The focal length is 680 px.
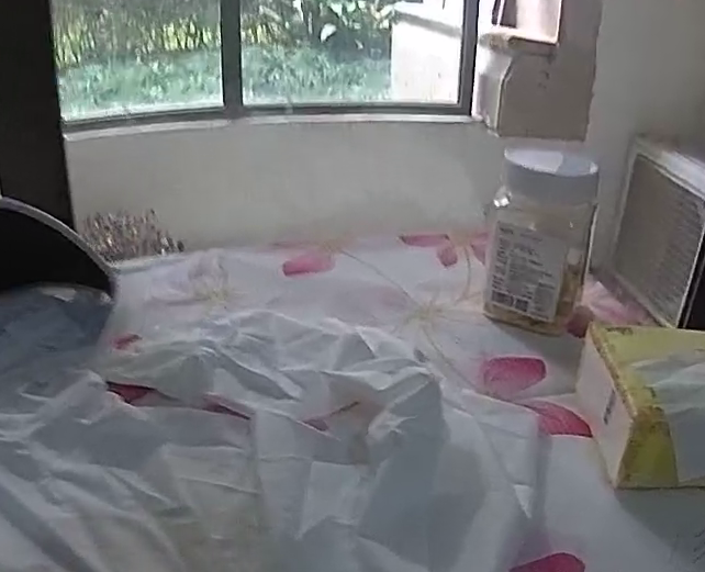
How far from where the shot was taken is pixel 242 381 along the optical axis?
390 millimetres

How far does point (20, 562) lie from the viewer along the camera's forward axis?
0.25 m

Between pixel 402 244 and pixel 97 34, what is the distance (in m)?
1.63

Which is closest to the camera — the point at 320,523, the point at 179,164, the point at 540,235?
the point at 320,523

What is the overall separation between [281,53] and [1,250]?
5.587ft

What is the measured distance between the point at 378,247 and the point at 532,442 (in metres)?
0.25

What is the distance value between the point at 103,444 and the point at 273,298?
19.2cm

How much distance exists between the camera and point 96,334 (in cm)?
41.7

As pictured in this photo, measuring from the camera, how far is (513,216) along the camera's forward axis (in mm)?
429

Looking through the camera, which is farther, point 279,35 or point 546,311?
point 279,35

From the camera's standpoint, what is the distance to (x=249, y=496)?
0.29 metres

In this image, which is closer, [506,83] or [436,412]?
[436,412]

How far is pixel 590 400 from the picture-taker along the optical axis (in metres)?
0.36

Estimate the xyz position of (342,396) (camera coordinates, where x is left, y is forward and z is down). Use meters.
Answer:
(0.006, 0.376, 0.062)

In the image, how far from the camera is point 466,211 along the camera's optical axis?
7.274ft

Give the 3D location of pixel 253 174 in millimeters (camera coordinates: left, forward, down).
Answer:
(291, 1988, -338)

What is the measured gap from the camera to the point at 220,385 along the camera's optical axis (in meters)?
0.38

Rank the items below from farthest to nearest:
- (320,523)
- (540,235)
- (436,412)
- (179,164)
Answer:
(179,164) → (540,235) → (436,412) → (320,523)

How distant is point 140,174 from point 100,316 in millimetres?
1574

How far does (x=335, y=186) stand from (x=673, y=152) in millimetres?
1112

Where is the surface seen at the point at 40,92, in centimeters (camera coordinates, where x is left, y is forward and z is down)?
(26.4, 52.6, -17.6)

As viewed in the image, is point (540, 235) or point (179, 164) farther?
point (179, 164)

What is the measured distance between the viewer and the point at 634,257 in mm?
2208
